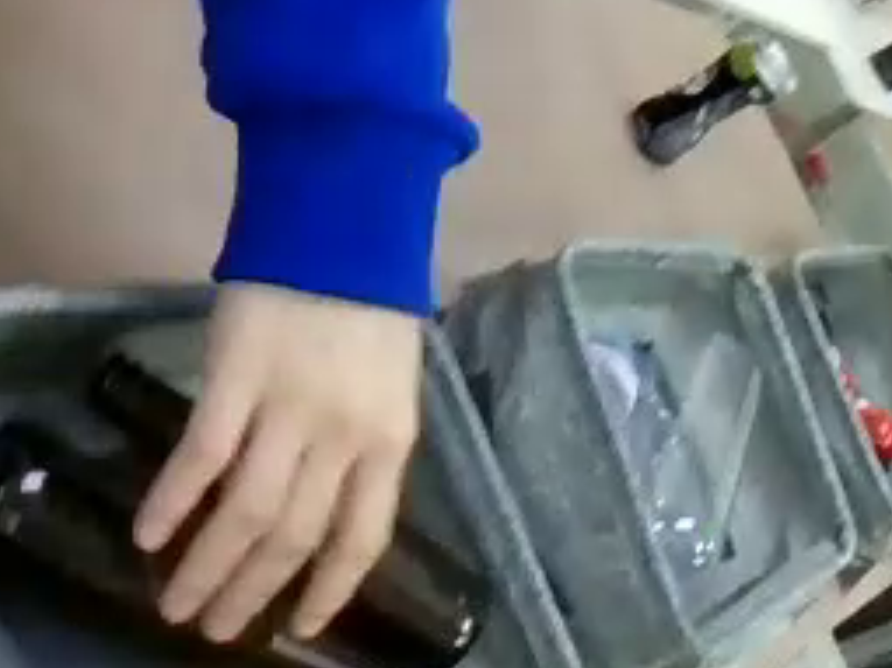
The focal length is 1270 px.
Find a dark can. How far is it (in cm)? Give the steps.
Location: (753, 71)
Edge pixels: (638, 140), (784, 55)
Apparent size = sqrt((784 - 638)^2 + (140 - 55)^2) = 169 px
Actual size: about 13.5 cm
Distance = focal length * actual size / apparent size = 1270 * 13.5 / 169 = 101.4 cm
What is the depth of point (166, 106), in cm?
61.4
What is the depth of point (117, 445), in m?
0.483
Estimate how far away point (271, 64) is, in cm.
41.3
